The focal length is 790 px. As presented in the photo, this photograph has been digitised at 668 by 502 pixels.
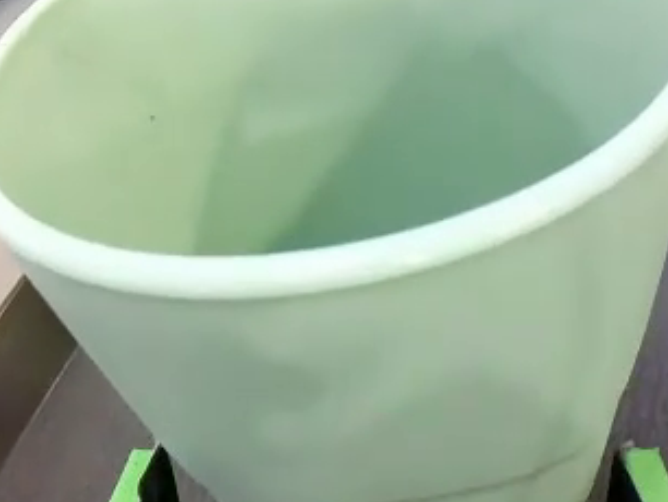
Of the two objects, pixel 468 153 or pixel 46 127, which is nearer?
pixel 46 127

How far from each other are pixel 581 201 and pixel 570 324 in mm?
15

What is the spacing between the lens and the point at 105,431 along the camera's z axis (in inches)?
9.80

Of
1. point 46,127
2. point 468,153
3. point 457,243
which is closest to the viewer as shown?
point 457,243

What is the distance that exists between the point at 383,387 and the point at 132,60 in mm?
65

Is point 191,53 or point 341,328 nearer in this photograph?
point 341,328

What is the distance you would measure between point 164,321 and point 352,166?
7.6cm

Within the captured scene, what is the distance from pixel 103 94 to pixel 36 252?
0.149ft

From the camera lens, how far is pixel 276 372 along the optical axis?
0.219 ft

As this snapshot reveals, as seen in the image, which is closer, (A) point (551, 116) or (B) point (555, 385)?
(B) point (555, 385)

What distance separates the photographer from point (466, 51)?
0.12 meters

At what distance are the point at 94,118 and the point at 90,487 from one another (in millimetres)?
165

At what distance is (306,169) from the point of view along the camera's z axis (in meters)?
0.13

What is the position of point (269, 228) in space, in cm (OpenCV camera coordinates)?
(-1.1, -0.4, 13.6)

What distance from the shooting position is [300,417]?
0.07 m

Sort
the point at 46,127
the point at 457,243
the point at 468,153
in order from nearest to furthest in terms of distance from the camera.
the point at 457,243
the point at 46,127
the point at 468,153

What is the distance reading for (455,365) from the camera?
2.66 inches

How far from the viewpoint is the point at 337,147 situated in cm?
13.3

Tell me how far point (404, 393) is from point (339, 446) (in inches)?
0.45

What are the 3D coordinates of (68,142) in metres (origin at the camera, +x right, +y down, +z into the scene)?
(-0.035, -0.014, 0.100)

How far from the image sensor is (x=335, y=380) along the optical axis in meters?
0.07

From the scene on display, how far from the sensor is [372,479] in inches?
3.23

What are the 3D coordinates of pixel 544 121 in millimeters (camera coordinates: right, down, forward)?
(32, -20, 116)
